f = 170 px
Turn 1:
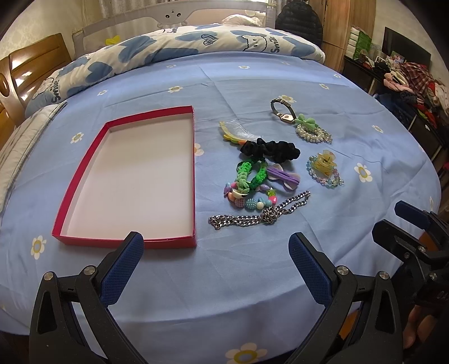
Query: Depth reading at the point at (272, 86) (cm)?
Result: The depth is 46.9 centimeters.
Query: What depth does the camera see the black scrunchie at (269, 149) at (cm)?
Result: The depth is 24.9 centimeters.
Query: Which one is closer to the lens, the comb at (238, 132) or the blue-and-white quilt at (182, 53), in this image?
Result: The comb is in front.
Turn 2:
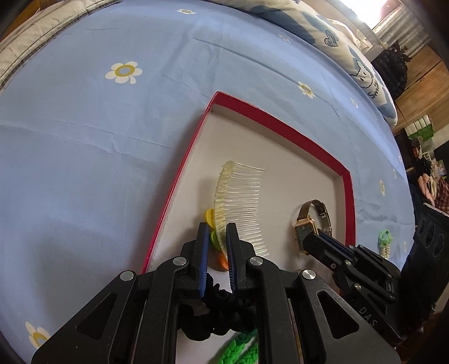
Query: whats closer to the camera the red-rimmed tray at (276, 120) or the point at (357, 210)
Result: The red-rimmed tray at (276, 120) is in front.
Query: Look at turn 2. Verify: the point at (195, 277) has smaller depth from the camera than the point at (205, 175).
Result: yes
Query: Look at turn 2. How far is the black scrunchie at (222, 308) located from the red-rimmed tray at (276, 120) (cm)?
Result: It's about 18.4 centimeters.
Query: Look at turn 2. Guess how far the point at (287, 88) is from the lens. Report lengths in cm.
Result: Roughly 24.7 centimeters from the viewpoint.
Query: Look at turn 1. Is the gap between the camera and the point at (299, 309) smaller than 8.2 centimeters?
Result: no
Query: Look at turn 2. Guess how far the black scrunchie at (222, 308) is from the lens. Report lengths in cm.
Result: The black scrunchie at (222, 308) sits about 9.4 centimeters away.
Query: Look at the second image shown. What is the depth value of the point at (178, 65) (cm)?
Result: Roughly 18.2 centimeters.
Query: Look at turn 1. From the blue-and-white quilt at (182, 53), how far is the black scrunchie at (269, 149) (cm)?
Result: Straight line: 78.0 centimeters.
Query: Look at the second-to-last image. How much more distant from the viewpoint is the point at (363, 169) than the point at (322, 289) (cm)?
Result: Around 18.0 centimeters, I think.
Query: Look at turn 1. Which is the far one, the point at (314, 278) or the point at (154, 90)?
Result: Looks like the point at (154, 90).
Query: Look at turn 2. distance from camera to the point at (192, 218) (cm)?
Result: Roughly 13.1 centimeters from the viewpoint.
